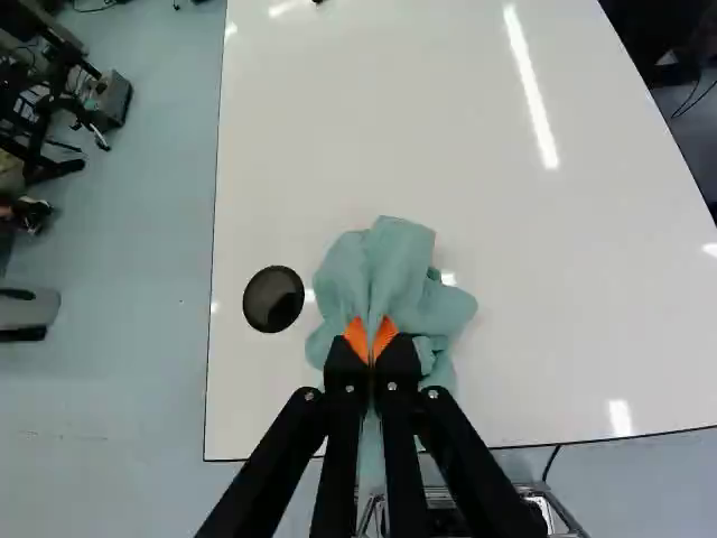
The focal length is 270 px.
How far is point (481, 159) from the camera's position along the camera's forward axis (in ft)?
1.06

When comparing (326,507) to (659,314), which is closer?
(326,507)

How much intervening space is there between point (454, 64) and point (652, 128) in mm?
253

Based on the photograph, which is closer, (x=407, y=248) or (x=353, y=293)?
(x=353, y=293)

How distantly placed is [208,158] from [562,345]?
1812 millimetres

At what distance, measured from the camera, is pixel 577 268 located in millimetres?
267

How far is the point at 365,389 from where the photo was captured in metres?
0.14

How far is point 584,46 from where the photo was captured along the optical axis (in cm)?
33.6

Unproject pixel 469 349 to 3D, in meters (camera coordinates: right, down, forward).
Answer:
(0.101, 0.069, 0.267)

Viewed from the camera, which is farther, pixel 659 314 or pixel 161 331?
pixel 161 331

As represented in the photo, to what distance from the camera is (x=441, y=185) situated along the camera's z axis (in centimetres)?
32.4

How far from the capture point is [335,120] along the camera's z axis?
1.252 ft

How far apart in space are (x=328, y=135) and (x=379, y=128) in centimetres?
7.2

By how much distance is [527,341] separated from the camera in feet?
0.84

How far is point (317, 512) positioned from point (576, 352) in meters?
0.27

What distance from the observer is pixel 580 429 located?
234 millimetres

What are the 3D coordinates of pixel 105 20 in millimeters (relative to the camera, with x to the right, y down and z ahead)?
(-2339, -2303, 2205)

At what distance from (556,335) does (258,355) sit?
0.31 m

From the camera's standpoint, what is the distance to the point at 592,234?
0.27m

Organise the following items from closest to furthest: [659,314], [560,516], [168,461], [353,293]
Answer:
[353,293], [659,314], [560,516], [168,461]

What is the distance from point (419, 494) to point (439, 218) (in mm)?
276

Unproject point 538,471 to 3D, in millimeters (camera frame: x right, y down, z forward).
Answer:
(557, 631, 865)

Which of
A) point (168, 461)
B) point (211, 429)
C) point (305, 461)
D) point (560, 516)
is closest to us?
point (305, 461)
